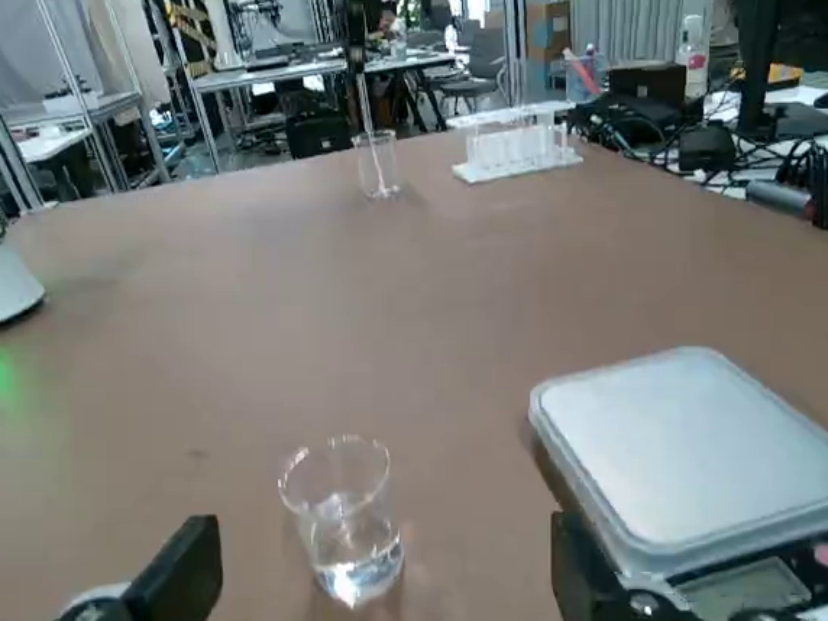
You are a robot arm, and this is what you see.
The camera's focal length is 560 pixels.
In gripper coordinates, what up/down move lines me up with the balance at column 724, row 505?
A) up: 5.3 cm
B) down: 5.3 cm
B)
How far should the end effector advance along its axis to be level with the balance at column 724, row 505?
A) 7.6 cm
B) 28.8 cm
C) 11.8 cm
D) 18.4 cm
C)
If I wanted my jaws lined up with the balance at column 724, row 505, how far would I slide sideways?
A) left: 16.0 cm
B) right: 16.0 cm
B)
